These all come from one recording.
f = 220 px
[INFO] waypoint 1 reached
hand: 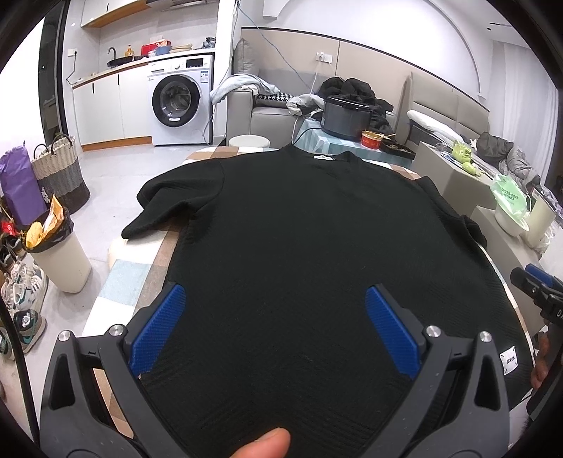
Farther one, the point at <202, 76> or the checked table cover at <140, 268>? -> the point at <202, 76>
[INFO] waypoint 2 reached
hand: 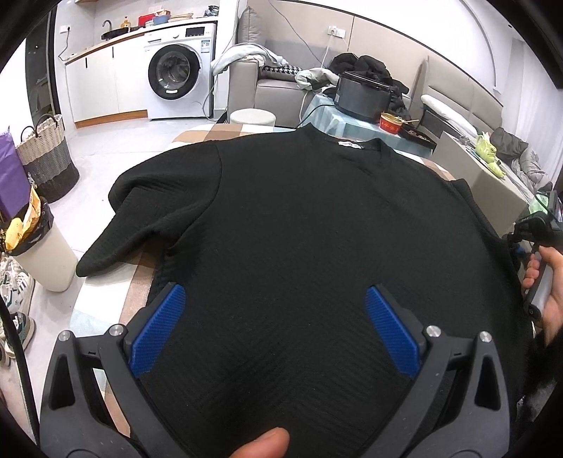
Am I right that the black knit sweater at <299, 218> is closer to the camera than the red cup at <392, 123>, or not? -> yes
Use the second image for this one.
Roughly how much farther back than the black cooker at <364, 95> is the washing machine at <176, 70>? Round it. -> 0.6 m
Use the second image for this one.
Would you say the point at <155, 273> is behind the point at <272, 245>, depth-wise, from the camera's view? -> no
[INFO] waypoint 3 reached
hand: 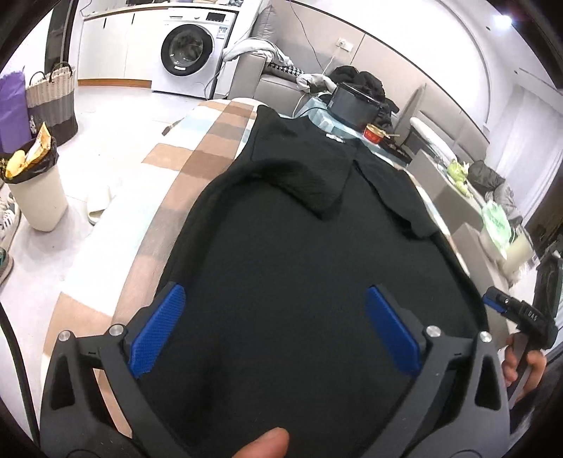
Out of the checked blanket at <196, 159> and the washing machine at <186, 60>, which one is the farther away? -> the washing machine
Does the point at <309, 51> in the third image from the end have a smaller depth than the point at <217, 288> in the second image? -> no
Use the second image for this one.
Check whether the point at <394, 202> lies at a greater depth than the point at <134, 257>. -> yes
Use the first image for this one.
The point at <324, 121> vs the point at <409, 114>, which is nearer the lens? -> the point at <324, 121>
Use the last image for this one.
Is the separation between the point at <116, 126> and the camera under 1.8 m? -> yes
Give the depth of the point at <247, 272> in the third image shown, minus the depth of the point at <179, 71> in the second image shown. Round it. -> -1.1 m
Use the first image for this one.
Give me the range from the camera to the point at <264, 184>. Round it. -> 0.4 m
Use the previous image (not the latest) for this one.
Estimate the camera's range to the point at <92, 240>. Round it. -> 0.7 m
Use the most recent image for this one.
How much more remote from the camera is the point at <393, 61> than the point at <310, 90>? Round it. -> 0.4 m
